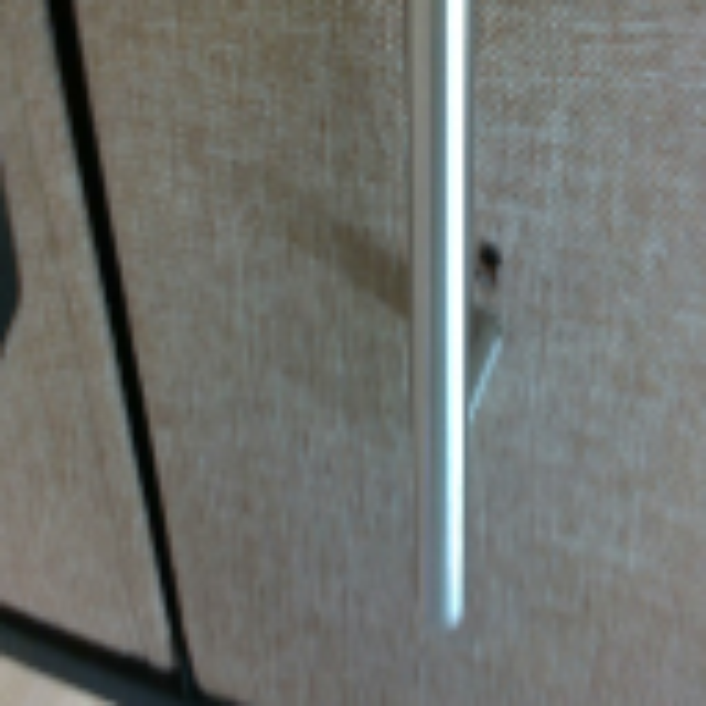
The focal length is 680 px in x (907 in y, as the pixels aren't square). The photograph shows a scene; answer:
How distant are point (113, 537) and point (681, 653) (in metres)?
0.176

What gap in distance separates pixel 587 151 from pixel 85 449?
0.169 m

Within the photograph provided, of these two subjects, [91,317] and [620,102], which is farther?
[91,317]

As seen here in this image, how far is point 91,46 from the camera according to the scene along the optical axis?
16.2 cm

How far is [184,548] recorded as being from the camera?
22.0 centimetres

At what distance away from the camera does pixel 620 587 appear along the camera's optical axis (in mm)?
166

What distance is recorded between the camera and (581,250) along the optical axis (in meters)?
0.139

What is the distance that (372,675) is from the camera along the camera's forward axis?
211mm

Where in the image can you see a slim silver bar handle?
(444, 306)

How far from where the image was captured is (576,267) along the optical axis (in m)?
0.140

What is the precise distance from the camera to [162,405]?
0.653ft

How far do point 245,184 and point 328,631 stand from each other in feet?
0.355

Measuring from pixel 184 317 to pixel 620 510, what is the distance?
11.5cm

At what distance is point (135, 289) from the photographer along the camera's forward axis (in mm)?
186

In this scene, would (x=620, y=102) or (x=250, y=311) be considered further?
(x=250, y=311)

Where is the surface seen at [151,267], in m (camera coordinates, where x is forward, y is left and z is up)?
(0.182, 0.054, 0.017)

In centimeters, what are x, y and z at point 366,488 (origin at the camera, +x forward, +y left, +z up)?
(18.4, -0.3, -2.8)
